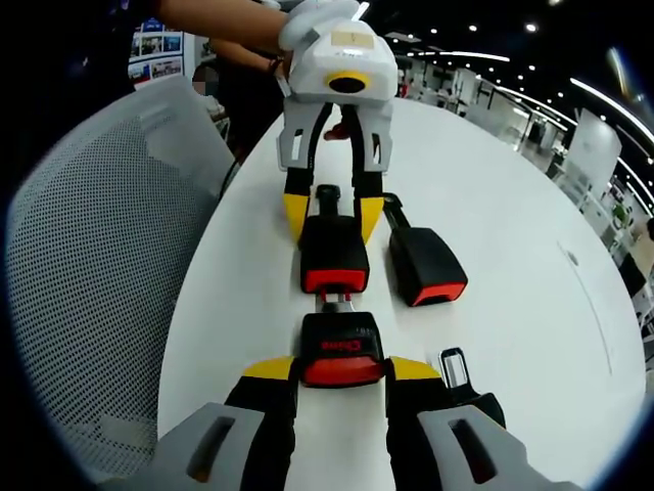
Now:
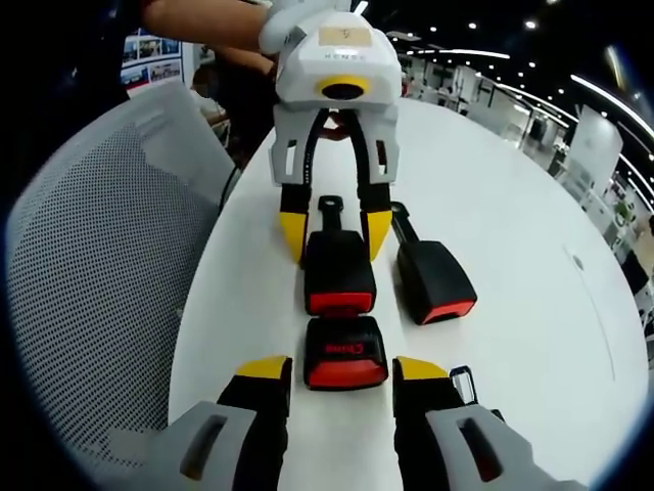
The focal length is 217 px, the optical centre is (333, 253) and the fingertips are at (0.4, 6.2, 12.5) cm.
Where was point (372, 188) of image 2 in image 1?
[366, 176]
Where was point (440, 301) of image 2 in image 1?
[431, 282]
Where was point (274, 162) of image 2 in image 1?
[281, 148]
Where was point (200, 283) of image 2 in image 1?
[196, 271]
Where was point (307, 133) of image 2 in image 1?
[312, 123]
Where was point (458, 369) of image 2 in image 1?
[449, 351]
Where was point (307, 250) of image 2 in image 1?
[304, 232]
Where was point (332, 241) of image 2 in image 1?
[330, 224]
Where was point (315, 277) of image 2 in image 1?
[311, 257]
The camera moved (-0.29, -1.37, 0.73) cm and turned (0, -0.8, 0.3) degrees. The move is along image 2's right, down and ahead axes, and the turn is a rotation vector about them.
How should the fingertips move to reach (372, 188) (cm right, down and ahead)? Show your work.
In image 1: (366, 176)
Lens distortion: too large to triangulate
Estimated depth: about 17.3 cm
Right of the camera: about 3.2 cm
Down from the camera: about -5.4 cm
Offset = (right, down, depth) - fingertips = (3.2, -5.4, 17.3) - (0.4, 6.2, 12.5) = (2.8, -11.6, 4.8) cm
Between the fingers? no
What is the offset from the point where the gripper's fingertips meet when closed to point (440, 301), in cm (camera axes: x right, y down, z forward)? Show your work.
In image 1: (431, 282)
Lens distortion: too large to triangulate
Estimated depth: about 14.0 cm
Right of the camera: about 7.7 cm
Down from the camera: about 3.4 cm
Offset = (right, down, depth) - fingertips = (7.7, 3.4, 14.0) - (0.4, 6.2, 12.5) = (7.3, -2.8, 1.5) cm
Between the fingers? no
